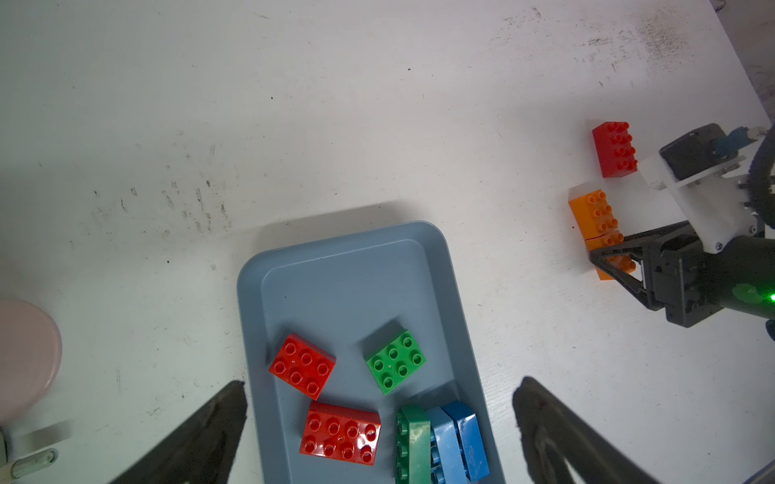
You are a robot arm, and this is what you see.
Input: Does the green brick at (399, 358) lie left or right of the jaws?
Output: right
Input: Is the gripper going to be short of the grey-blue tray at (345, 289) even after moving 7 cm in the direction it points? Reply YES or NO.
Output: YES
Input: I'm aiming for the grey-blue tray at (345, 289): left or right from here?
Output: left
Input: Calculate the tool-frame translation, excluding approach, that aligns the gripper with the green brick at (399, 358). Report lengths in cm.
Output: right by 1.5, then down by 11.6
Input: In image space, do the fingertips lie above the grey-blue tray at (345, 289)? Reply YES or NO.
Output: NO
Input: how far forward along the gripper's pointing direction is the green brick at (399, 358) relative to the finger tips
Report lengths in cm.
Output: 11.2
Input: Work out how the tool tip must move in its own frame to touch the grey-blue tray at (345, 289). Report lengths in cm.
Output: left by 3.7, then down by 7.7, then forward by 15.8
